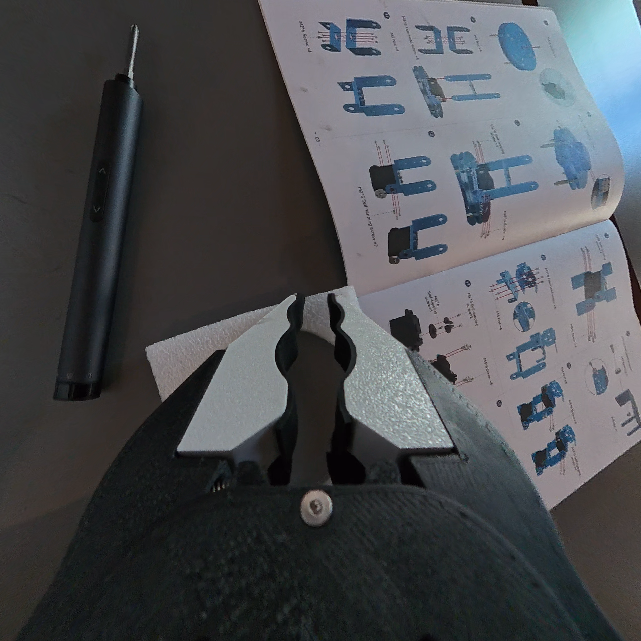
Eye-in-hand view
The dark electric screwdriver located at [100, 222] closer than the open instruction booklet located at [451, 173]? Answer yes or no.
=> yes
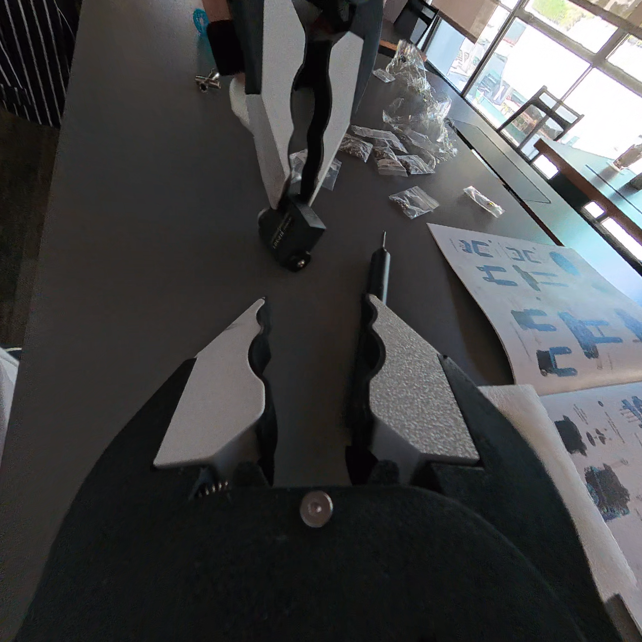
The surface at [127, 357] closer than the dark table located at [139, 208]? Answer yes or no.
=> yes
